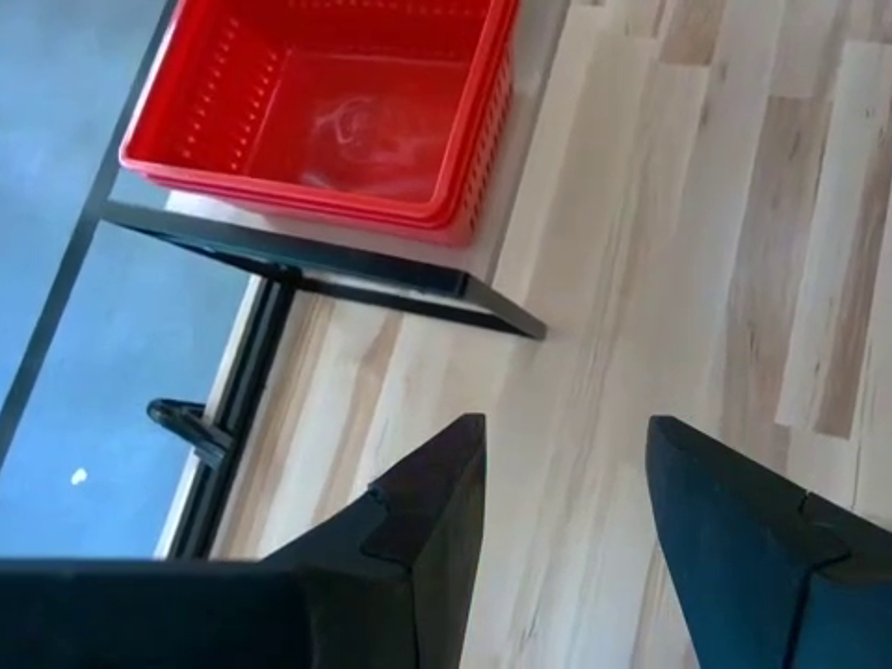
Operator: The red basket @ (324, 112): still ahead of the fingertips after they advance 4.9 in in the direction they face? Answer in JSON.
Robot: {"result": true}
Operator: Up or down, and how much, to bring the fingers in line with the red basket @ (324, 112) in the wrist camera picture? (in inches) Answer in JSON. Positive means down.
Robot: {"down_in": -2.4}
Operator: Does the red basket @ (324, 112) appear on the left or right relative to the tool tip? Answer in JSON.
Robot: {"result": "left"}
